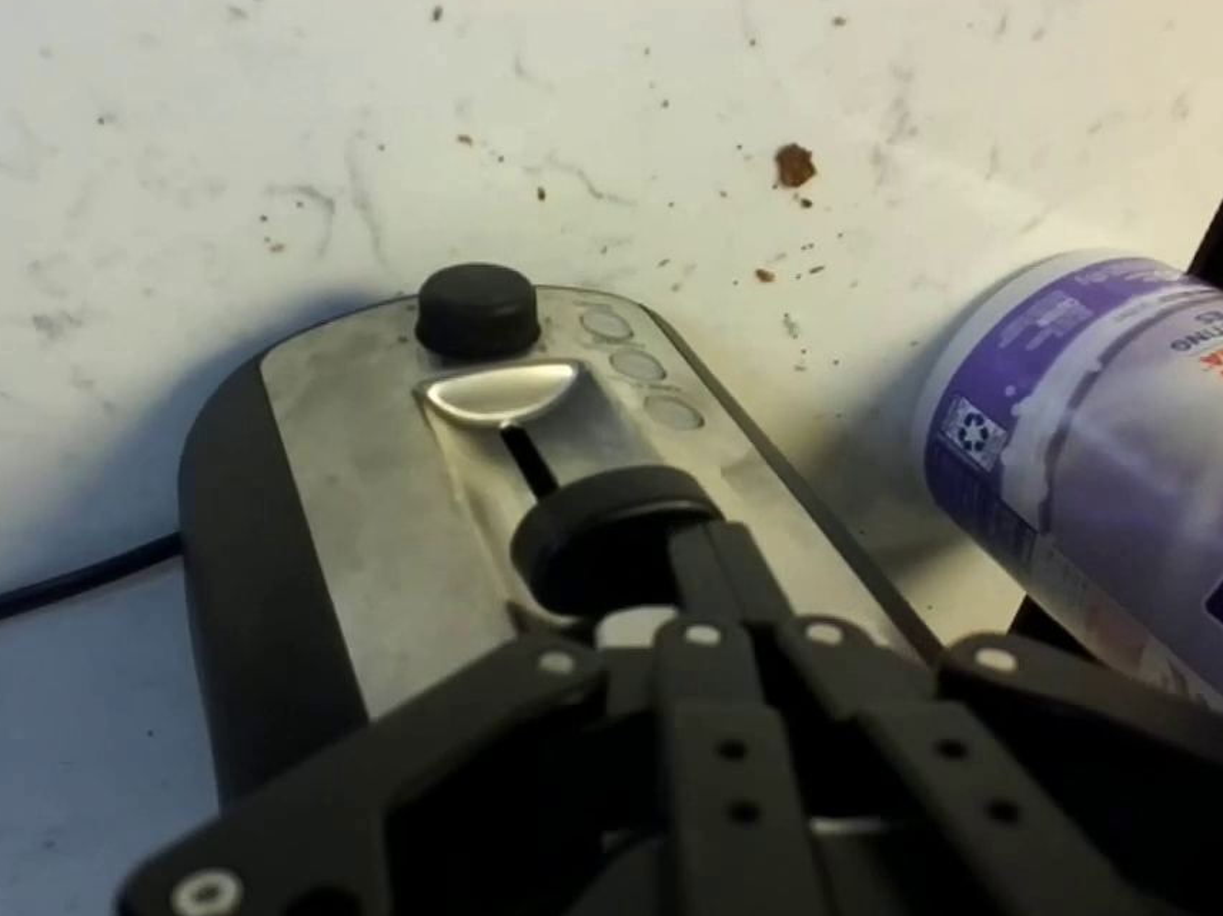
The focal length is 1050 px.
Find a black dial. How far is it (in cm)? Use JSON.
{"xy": [477, 311], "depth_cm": 23.2}
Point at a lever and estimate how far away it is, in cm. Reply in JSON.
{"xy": [610, 515], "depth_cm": 17.4}
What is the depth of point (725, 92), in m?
0.27
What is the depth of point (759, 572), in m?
0.15
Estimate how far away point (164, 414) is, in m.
0.28
